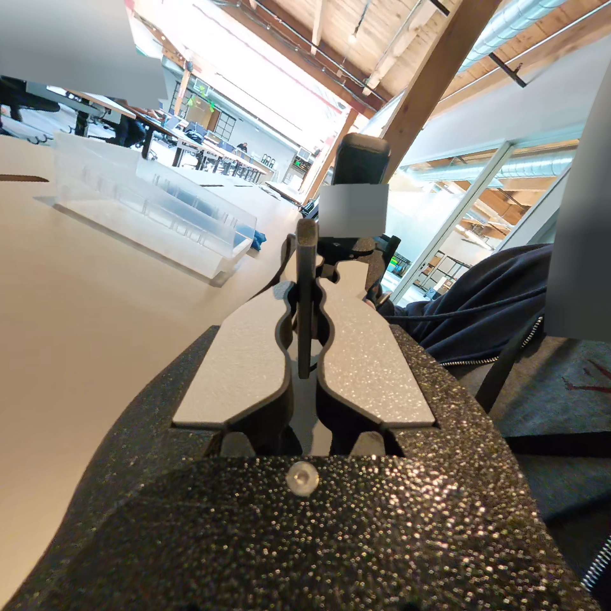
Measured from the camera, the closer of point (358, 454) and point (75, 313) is point (358, 454).
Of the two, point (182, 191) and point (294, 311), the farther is point (182, 191).
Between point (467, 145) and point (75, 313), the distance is 166.1 inches.
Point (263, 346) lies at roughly 3.3 inches from the camera.
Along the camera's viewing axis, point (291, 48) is 194.6 inches out.
